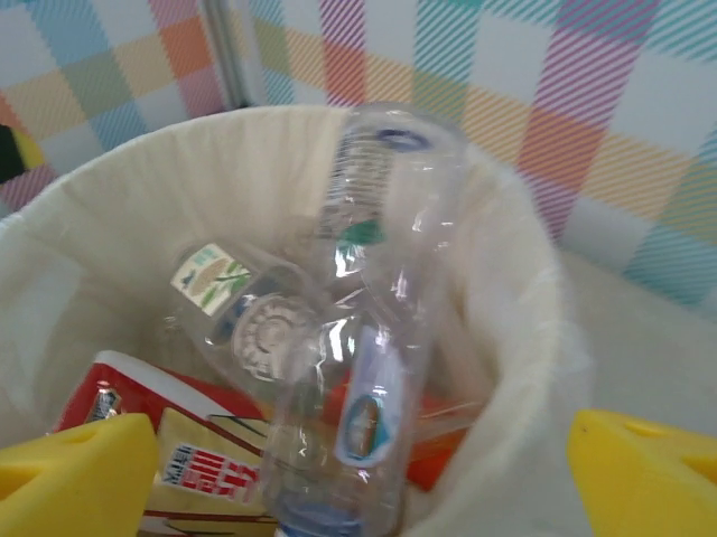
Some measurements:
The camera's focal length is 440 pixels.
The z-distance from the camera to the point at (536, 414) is 14.2 cm.
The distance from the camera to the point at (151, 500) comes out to 16.6 cm.
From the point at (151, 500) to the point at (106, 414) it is 3.7 cm.
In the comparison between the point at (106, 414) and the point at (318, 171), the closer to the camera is the point at (106, 414).
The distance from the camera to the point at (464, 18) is 51.4 cm.
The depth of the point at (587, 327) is 50.7 cm.
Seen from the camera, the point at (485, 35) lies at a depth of 50.9 cm.
